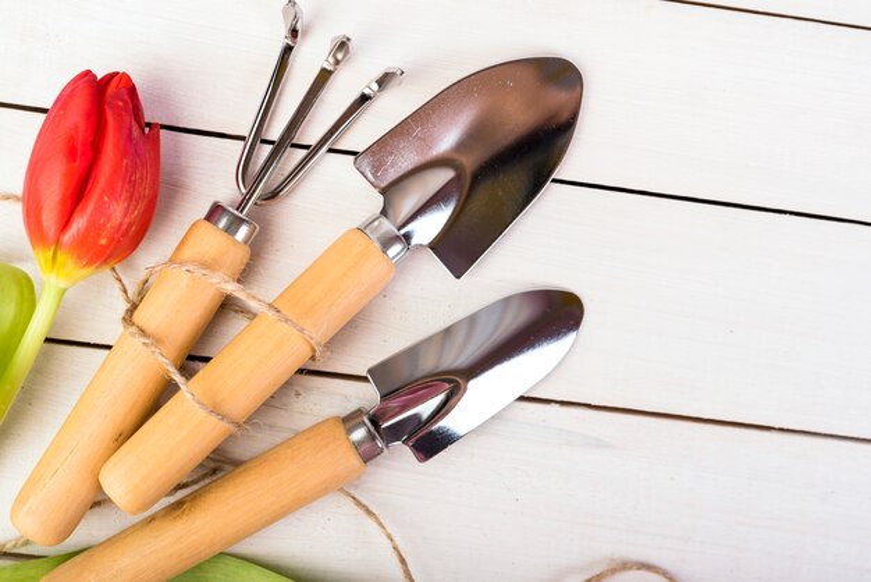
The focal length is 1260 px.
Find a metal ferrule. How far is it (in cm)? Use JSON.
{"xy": [363, 435], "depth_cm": 40.0}
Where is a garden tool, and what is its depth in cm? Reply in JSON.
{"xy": [422, 208], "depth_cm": 41.3}
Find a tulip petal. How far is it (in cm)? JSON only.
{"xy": [113, 191], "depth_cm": 38.6}
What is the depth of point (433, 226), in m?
0.414
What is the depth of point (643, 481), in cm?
43.1
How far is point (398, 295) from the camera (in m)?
0.429
